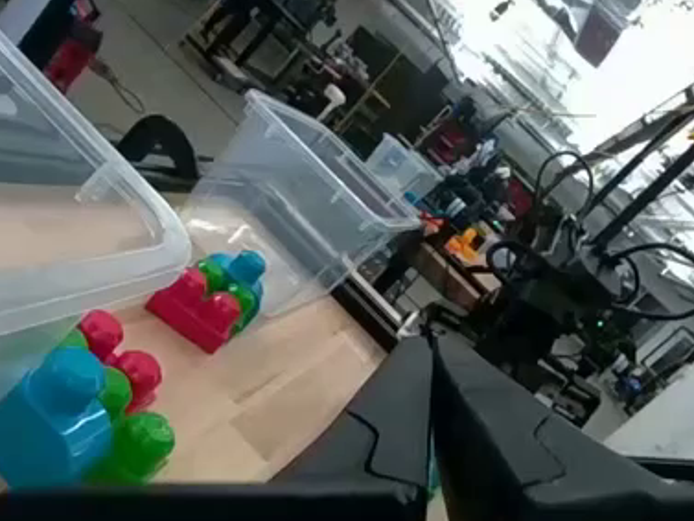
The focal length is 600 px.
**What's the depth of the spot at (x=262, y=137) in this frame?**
55.7 centimetres, roughly.

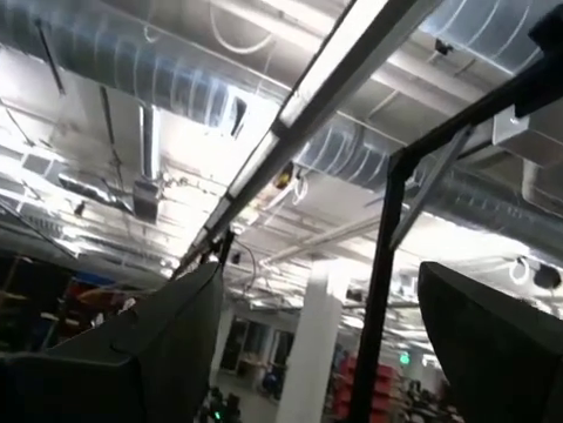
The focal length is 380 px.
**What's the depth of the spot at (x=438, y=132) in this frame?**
77.7 centimetres, roughly.

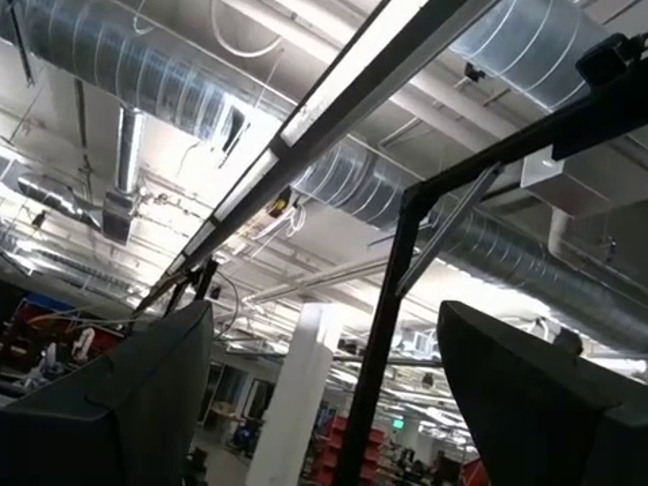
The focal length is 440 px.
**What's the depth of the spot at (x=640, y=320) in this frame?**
335.4 centimetres, roughly.

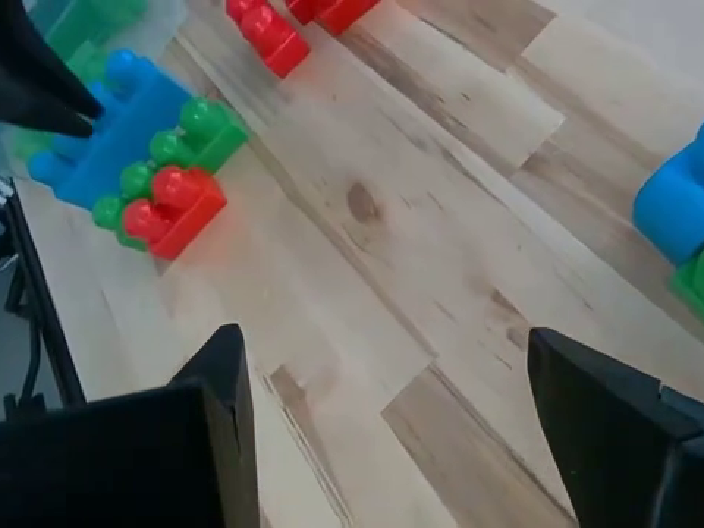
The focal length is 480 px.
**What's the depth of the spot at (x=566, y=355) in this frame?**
8.6 centimetres, roughly.

